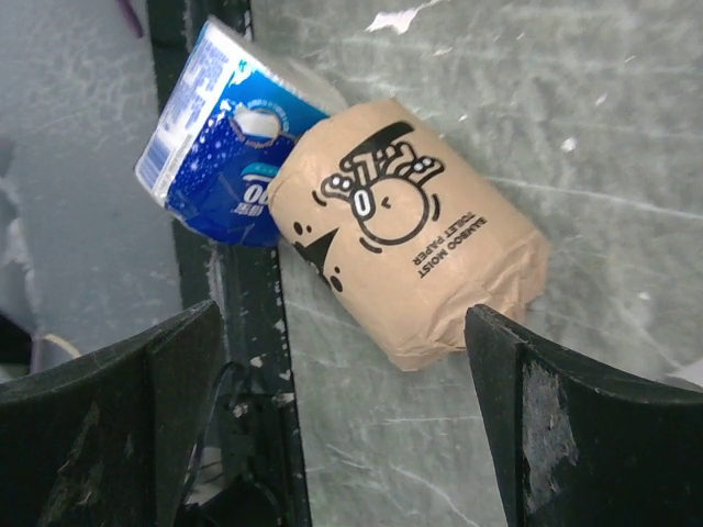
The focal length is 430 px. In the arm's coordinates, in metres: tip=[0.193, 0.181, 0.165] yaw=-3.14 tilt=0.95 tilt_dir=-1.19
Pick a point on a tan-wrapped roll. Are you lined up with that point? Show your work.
Tan-wrapped roll: at (413, 240)
Where the gripper would land, going straight down: (410, 294)
Gap right in the image ≈ 0.001 m
Gap up in the image ≈ 0.025 m
Image right, in the arm's axes = (cos(yaw), sin(yaw)) = (cos(-3.14), sin(-3.14)) = (-1.000, -0.002)
Image up, in the arm's axes = (-sin(yaw), cos(yaw)) = (0.002, -1.000)
Move = gap right * image right + gap up * image up = 0.001 * (-1.000, -0.002) + 0.025 * (0.002, -1.000) = (-0.001, -0.025) m
New position = tip + move = (0.193, 0.181) + (-0.001, -0.025) = (0.192, 0.156) m
Distance to move = sqrt((-0.001)^2 + (-0.025)^2) = 0.025 m
Lined up (within 0.02 m)? 0.025 >= 0.02, so no
